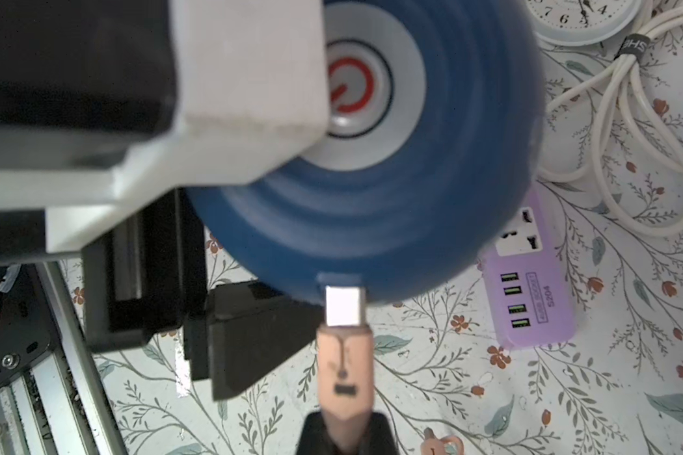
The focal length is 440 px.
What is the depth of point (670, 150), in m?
0.374
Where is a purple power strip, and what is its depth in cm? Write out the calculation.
Location: (523, 274)
Edge pixels: (483, 280), (558, 261)
Size in pixels = sqrt((558 - 483)^2 + (280 - 261)^2) = 77 px
Actual size ≈ 5.6 cm
Distance from the camera = focal length * actual size / size in pixels = 440 * 5.6 / 77 = 32.0 cm
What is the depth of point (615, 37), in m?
0.416
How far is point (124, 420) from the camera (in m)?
0.351
